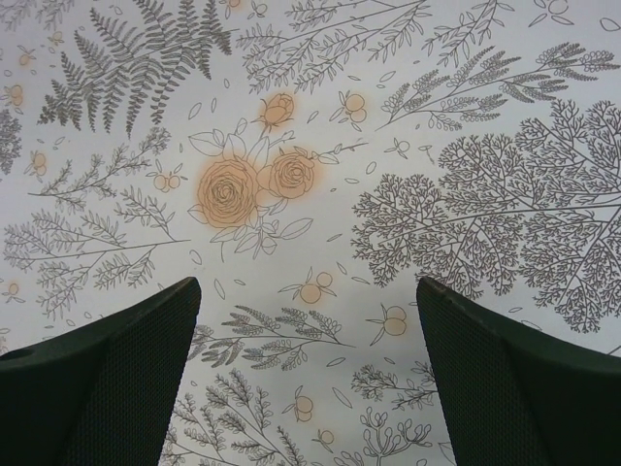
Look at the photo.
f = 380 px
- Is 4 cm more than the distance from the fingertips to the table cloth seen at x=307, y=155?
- Nope.
